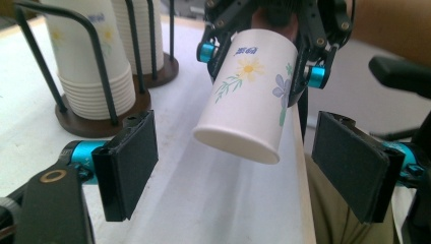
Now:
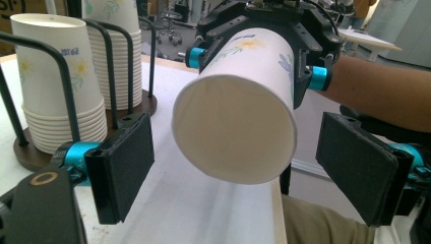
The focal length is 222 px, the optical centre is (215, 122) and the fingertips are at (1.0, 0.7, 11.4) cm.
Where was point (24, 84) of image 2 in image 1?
[58, 54]
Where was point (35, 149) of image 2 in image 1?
[74, 115]
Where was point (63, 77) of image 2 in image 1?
[94, 45]
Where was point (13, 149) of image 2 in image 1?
[55, 115]
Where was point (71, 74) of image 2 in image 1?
[100, 41]
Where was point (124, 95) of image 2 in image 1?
[148, 59]
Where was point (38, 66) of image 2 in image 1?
[69, 35]
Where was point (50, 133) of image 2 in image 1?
[86, 100]
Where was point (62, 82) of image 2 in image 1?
[93, 50]
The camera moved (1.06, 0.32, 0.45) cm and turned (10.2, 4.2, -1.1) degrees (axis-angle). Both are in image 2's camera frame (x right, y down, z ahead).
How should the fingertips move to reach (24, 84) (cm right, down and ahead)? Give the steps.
Match in image 1: (58, 54)
Lens distortion: small
Corrected for the turn = (58, 54) rotated by (-10.2, -4.2, 1.1) degrees = (40, 90)
Shift in x = 40 − 24 = 16 px
Pixels from centre = 40 − 215 = -175 px
Depth = (focal length × move right − pixels from centre × move ahead) ÷ shift = (222 × 1.06 − (-175) × 0.45) ÷ 16 = (235.32 − (-78.75)) ÷ 16 = 314.07 ÷ 16 = 19.6 cm
Right of the camera ≈ -17.1 cm
Down from the camera ≈ -3.3 cm
From the fingertips = (right, down, depth) − fingertips = (-17.1, -3.3, 19.6) − (1.0, 0.7, 11.4) = (-18.1, -4.0, 8.2) cm
Between the fingers? no
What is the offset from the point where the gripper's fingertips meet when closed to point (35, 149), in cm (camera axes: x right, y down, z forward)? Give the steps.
Match in image 1: (74, 115)
Lens distortion: small, but the parallax is too slight for a reliable depth
Depth by eye ≈ 22.7 cm
Right of the camera ≈ -18.7 cm
Down from the camera ≈ 2.9 cm
From the fingertips = (right, down, depth) − fingertips = (-18.7, 2.9, 22.7) − (1.0, 0.7, 11.4) = (-19.7, 2.2, 11.3) cm
Between the fingers? no
